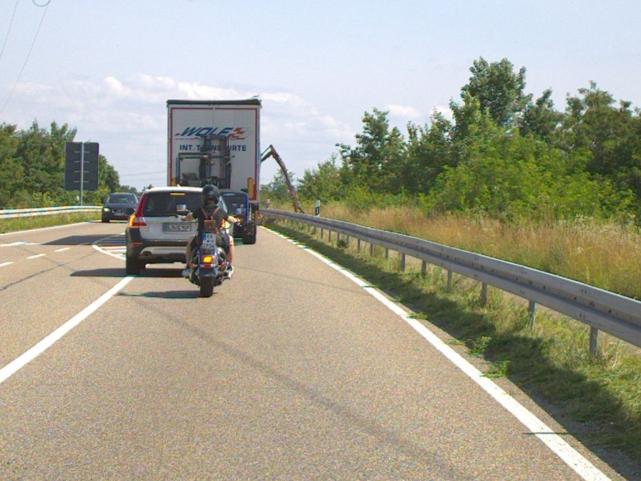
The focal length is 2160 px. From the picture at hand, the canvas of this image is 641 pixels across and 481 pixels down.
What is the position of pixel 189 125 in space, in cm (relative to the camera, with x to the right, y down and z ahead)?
(-360, -315, 5930)

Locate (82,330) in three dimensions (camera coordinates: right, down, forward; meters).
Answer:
(-2.49, 0.93, 22.53)

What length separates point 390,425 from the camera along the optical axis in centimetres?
1394

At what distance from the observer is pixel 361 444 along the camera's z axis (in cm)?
1286

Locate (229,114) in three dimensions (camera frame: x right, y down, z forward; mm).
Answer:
(-2497, -3458, 59553)

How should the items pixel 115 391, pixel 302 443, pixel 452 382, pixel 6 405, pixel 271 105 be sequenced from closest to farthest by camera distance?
pixel 302 443 → pixel 6 405 → pixel 115 391 → pixel 452 382 → pixel 271 105

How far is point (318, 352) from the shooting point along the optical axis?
1991 cm

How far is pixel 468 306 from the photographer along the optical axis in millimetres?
25952

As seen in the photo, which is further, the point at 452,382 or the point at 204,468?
the point at 452,382

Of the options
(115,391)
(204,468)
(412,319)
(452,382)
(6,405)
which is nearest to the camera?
(204,468)

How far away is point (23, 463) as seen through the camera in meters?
11.8

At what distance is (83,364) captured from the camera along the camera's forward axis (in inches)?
726

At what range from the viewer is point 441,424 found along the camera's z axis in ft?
46.0

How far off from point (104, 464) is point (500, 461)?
221 cm

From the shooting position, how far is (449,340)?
71.1ft

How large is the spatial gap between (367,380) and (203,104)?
42996 mm

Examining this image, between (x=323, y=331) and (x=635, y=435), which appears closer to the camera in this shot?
(x=635, y=435)

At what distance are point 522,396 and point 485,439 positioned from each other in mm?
2728

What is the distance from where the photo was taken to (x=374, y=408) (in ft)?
48.9

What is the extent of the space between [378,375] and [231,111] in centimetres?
4227

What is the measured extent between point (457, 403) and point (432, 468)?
3.61 meters

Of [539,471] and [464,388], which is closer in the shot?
[539,471]

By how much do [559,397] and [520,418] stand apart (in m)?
1.46
